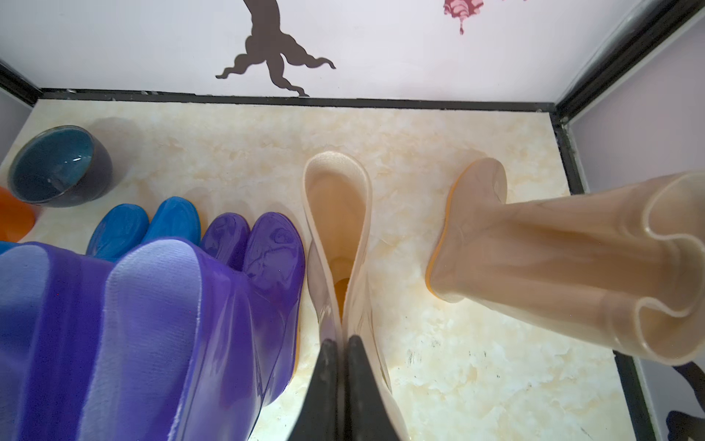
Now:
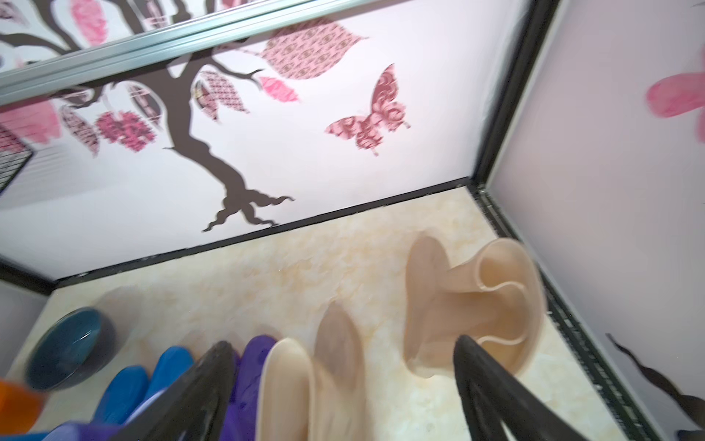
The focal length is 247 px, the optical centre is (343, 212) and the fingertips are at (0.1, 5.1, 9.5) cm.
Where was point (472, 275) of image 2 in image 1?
[629, 212]
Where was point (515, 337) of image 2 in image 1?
[680, 308]
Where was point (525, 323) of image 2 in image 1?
[694, 293]
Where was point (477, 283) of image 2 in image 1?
[643, 223]
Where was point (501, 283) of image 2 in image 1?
[677, 233]
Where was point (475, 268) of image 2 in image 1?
[647, 205]
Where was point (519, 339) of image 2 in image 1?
[684, 312]
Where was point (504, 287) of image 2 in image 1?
[678, 239]
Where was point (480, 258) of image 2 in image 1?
[658, 195]
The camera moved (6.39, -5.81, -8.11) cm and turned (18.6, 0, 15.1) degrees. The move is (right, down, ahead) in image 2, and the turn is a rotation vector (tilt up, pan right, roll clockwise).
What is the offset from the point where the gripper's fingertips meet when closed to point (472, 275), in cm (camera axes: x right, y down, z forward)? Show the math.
Same point in image 1: (629, 212)
Lens distortion: small
With the camera's turn undone = (629, 212) rotated by (-18.6, 0, -15.1) degrees = (631, 217)
Disparity in x = 631 - 472 = 159 px
Pixels from centre = 631 - 343 = 288 px
Depth = (focal length * move right - pixels from centre * move ahead) / disparity = (247 * 6.39 - 288 * (-8.11)) / 159 = (1578.33 - (-2335.68)) / 159 = 3914.01 / 159 = 24.6 cm
Right of the camera: about 12.8 cm
Down from the camera: about 5.9 cm
From the fingertips = (right, down, depth) - fingertips = (12.8, 5.9, 24.6) - (0.1, 5.1, 9.5) = (12.7, 0.8, 15.1) cm
Is that point where the fingertips would close? no
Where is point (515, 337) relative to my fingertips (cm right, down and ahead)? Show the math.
Same point in image 1: (680, 308)
Lens distortion: small
With the camera's turn undone = (680, 308) rotated by (-18.6, 0, -15.1) degrees = (751, 302)
Disparity in x = 751 - 515 = 236 px
Pixels from centre = 751 - 343 = 408 px
Depth = (focal length * move right - pixels from centre * move ahead) / disparity = (247 * 6.39 - 408 * (-8.11)) / 236 = (1578.33 - (-3308.88)) / 236 = 4887.21 / 236 = 20.7 cm
Right of the camera: about 14.4 cm
Down from the camera: about 9.8 cm
From the fingertips = (right, down, depth) - fingertips = (14.4, 9.8, 20.7) - (0.1, 5.1, 9.5) = (14.3, 4.7, 11.2) cm
Is that point where the fingertips would close? no
